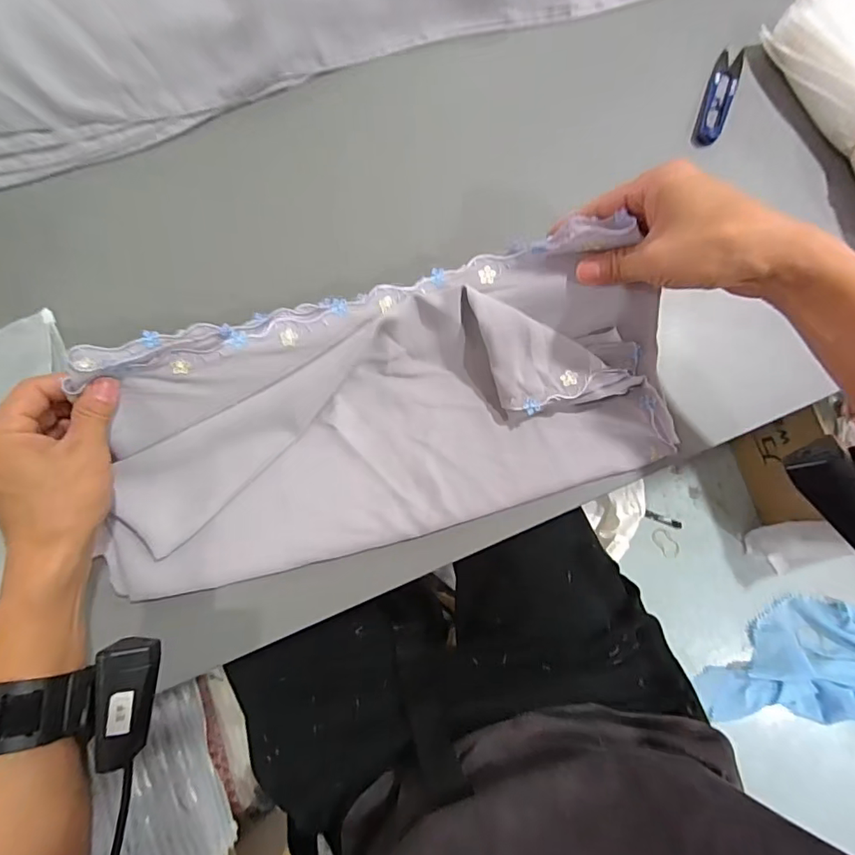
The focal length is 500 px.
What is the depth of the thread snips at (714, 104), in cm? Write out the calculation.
Endpoints: (742, 48), (706, 147)
Physical span ≈ 9.3 cm
Span in the image = sqrt((742 - 706)^2 + (147 - 48)^2) = 105 px
Depth = focal length * physical span / span in the image = 500 * 9.3 / 105 = 44.3 cm
